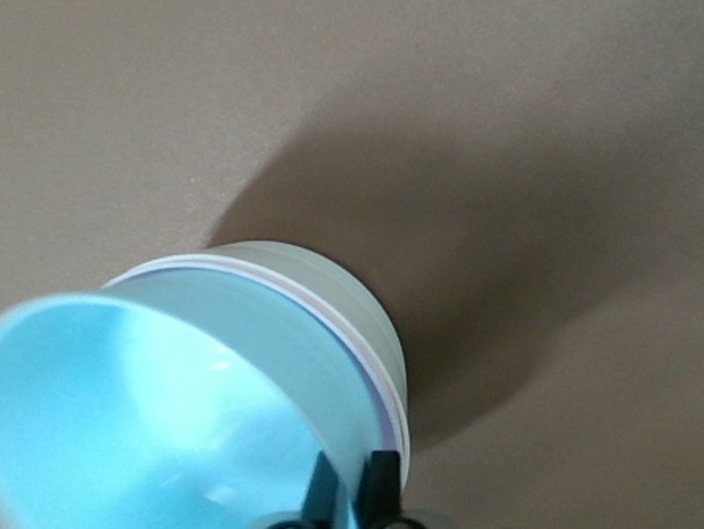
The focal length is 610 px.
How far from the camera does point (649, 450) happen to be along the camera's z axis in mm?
208

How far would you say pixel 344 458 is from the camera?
141 mm

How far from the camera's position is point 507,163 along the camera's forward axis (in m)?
0.189

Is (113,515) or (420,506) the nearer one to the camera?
(113,515)

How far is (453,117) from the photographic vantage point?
0.620ft

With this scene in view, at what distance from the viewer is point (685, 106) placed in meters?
0.168

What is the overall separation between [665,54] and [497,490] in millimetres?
162

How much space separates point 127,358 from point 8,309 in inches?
4.10

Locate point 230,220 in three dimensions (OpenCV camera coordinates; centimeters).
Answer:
(-4.3, -1.6, 22.2)

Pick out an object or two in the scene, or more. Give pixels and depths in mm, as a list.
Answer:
- glossy sky-blue bowl (128, 434): 193 mm
- brown bench (601, 72): 172 mm

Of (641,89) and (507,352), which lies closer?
(641,89)

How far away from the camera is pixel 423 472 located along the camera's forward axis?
9.21 inches

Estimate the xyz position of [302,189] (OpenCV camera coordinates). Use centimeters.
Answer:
(-1.6, -2.6, 21.1)

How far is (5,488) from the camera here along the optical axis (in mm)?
174

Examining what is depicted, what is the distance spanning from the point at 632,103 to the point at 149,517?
7.40 inches

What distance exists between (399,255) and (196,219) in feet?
0.246

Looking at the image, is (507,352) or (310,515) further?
(507,352)

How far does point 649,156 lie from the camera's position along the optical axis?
17.5 cm
